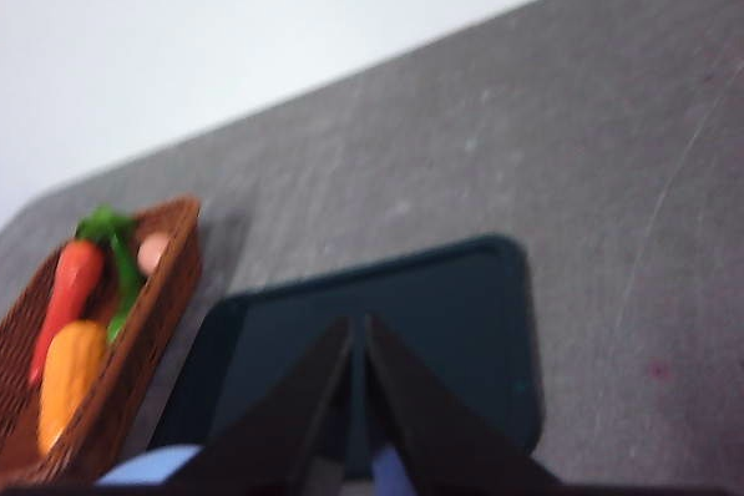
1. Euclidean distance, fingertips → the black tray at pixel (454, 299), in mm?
Measured at the fingertips, my distance to the black tray at pixel (454, 299) is 263 millimeters.
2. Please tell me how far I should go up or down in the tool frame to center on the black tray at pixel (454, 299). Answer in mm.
In the tool frame, the vertical correction needed to align with the black tray at pixel (454, 299) is 128 millimeters down.
